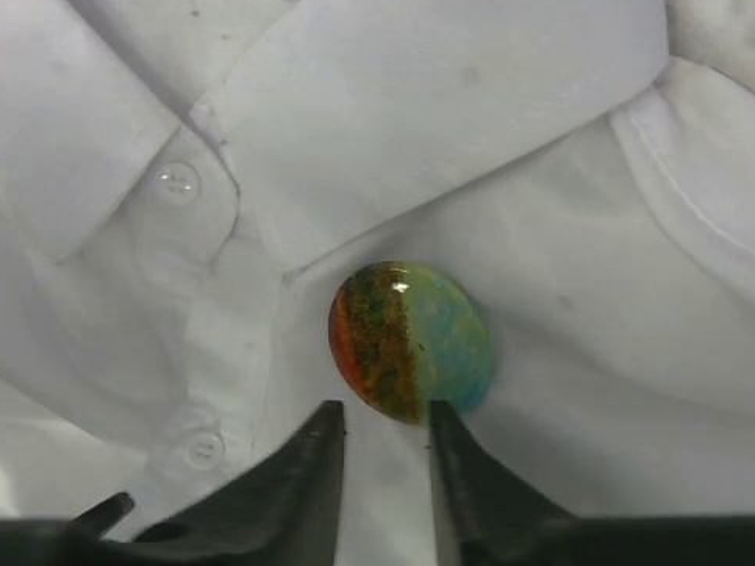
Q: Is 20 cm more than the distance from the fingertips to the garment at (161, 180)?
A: Yes
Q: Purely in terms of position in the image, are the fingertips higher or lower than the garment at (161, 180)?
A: Lower
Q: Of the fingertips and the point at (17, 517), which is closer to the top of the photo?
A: The fingertips
